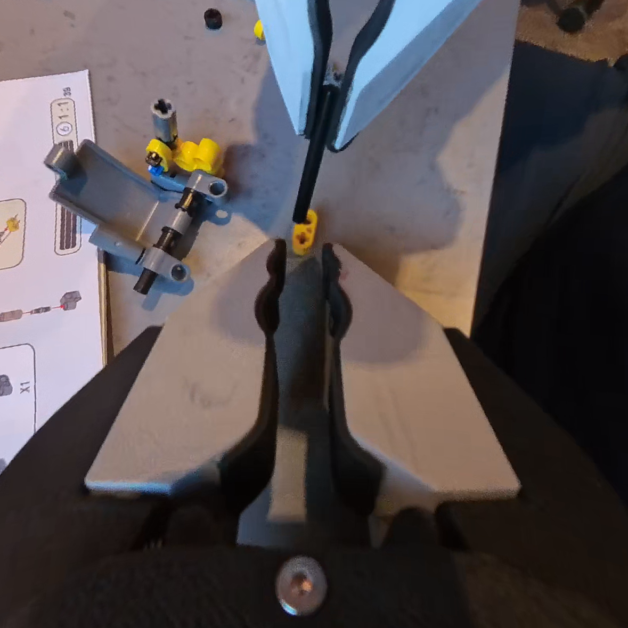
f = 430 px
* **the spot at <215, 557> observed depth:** 54 mm
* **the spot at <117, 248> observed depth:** 143 mm
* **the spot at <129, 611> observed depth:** 50 mm
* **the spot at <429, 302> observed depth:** 161 mm
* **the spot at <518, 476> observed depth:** 68 mm
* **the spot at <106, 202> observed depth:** 148 mm
